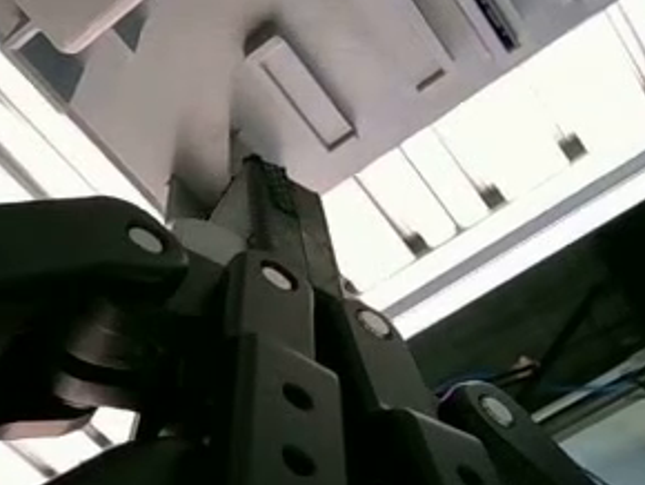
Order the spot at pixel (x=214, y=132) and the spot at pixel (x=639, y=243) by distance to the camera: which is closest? the spot at pixel (x=214, y=132)
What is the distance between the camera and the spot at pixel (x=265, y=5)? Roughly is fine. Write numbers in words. thirty-five centimetres
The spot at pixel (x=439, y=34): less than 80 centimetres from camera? yes
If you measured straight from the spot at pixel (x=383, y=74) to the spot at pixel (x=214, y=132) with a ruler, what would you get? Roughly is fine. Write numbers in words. seven centimetres
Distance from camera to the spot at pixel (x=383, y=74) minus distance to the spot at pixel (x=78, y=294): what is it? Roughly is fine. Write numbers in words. twenty-six centimetres
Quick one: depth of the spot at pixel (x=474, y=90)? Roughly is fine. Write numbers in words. thirty-eight centimetres
